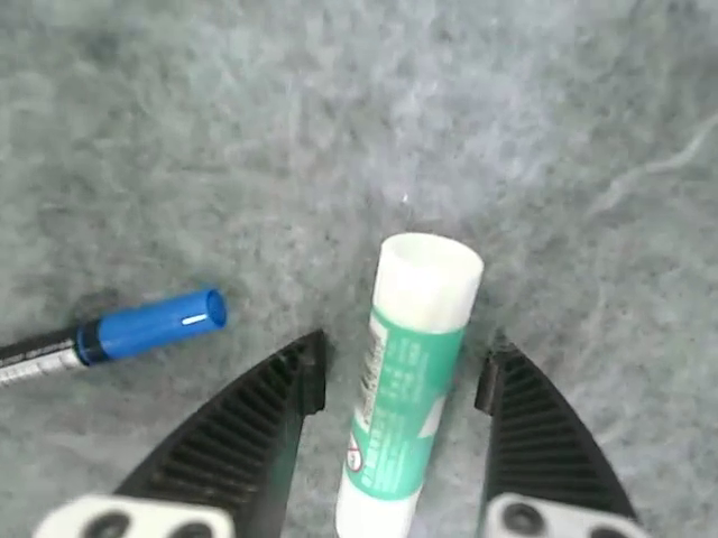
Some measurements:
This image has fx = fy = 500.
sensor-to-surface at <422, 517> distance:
5.7 inches
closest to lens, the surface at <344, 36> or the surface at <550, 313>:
the surface at <344, 36>
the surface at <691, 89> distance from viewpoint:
3.8 inches
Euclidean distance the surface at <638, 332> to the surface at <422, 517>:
3.1 inches
